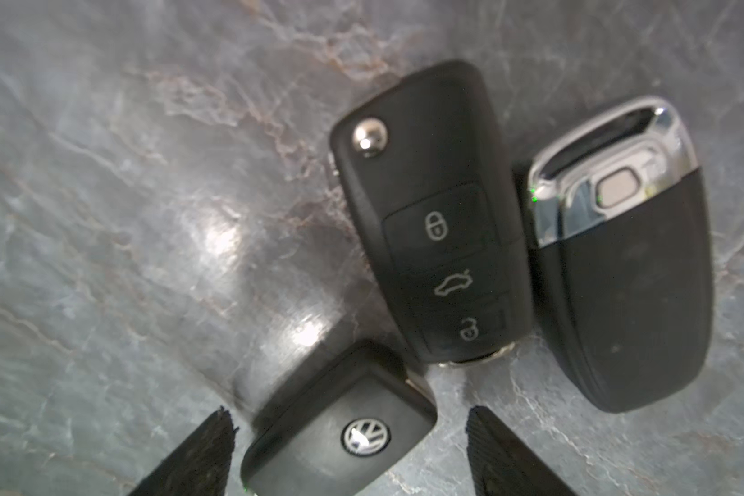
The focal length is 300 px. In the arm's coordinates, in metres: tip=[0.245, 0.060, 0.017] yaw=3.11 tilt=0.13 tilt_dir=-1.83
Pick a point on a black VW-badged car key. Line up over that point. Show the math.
Black VW-badged car key: at (329, 435)
Where the gripper would land: (349, 430)
Gap right in the image ≈ -0.006 m
Gap up in the image ≈ 0.010 m
Image right, in the arm's axes = (cos(yaw), sin(yaw)) = (cos(3.11), sin(3.11)) = (-1.000, 0.032)
Image up, in the arm's axes = (-sin(yaw), cos(yaw)) = (-0.032, -1.000)
Move = gap right × image right + gap up × image up = -0.006 × (-1.000, 0.032) + 0.010 × (-0.032, -1.000) = (0.006, -0.010) m
New position = tip + move = (0.245, 0.060) + (0.006, -0.010) = (0.251, 0.050) m
Length of the move = √(0.006² + (-0.010)²) = 0.012 m
Already lined up (within 0.02 m)? 0.012 < 0.02, so yes
